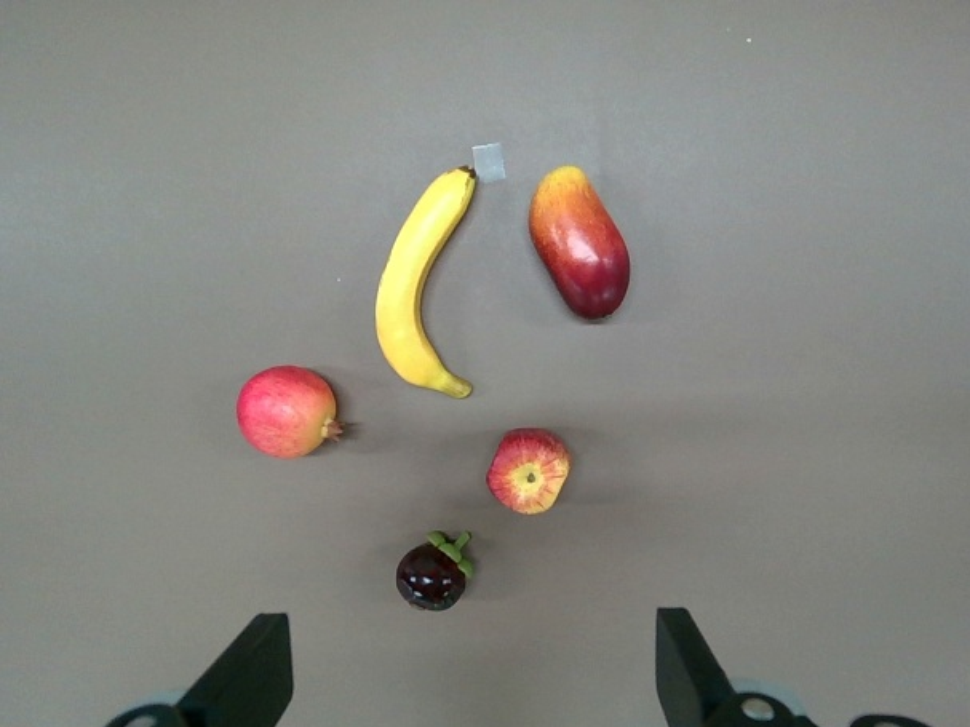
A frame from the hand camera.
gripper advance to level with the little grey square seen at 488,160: 0.37 m.
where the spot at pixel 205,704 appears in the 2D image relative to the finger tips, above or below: Below.
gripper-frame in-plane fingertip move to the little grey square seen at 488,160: 0.01 m to the left / 0.22 m up.
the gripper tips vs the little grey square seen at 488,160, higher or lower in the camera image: Lower.
